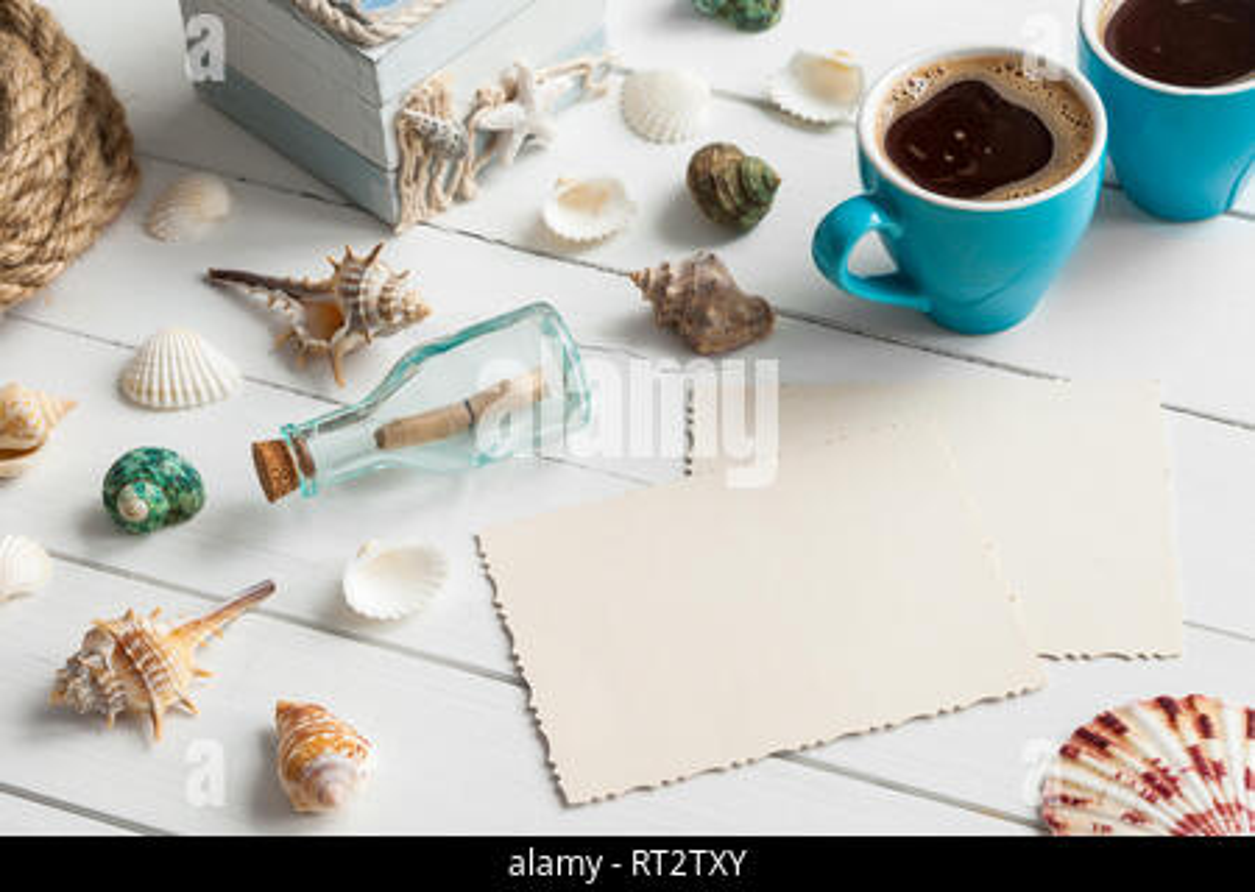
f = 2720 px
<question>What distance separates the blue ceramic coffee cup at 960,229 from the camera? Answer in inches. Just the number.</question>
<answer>35.0</answer>
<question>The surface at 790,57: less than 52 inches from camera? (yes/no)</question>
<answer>yes</answer>
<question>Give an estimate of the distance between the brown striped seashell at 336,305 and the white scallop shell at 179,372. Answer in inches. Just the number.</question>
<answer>2.3</answer>
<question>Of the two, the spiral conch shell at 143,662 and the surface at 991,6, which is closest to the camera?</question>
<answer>spiral conch shell at 143,662</answer>
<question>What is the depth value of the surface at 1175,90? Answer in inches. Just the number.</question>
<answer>35.9</answer>
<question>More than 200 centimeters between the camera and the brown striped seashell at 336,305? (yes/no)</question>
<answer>no</answer>
